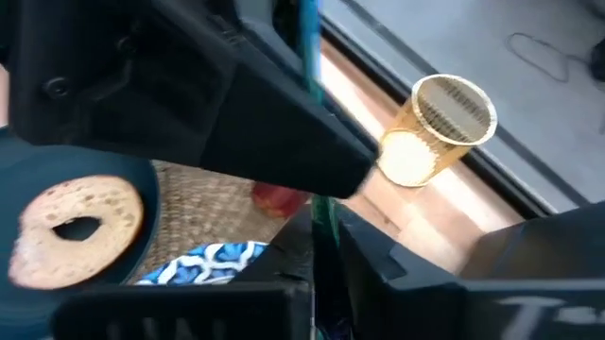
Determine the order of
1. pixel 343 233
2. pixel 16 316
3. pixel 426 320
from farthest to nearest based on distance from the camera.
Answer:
pixel 16 316, pixel 343 233, pixel 426 320

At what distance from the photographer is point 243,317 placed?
3.4cm

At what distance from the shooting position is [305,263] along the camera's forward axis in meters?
0.065

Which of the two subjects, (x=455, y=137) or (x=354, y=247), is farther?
(x=455, y=137)

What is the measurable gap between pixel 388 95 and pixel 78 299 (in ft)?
1.325

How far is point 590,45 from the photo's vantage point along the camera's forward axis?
1.669 meters

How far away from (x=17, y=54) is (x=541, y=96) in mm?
1915

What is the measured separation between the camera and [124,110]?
0.071 metres

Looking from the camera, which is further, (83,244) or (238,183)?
(238,183)

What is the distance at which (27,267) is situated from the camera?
24.4 cm

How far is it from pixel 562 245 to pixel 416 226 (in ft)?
0.444

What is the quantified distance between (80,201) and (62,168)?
49 millimetres

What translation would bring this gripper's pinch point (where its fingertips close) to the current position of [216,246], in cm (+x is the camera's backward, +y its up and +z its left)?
(-14.0, -4.4, 7.7)

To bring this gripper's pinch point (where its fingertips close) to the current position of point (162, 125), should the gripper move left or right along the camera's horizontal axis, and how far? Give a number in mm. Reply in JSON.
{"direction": "left", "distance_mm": 42}

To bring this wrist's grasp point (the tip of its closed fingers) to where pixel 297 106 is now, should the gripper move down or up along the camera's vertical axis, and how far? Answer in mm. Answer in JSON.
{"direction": "up", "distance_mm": 32}

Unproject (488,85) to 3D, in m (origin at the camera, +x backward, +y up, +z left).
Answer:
(-1.465, 0.411, -0.925)

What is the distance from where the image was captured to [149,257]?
27.7cm

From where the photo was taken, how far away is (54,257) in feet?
0.821

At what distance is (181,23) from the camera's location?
0.207 ft

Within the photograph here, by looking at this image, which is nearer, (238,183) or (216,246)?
(216,246)

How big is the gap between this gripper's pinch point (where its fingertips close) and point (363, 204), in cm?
23.1

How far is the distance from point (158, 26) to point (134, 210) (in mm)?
246

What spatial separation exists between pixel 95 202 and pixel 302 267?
278 millimetres

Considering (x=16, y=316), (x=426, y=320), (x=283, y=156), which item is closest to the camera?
(x=426, y=320)

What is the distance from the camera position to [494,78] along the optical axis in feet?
4.891

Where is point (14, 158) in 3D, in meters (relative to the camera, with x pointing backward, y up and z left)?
(-0.284, 0.011, 0.267)

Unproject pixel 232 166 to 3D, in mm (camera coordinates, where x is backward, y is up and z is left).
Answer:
(-69, 1, 15)
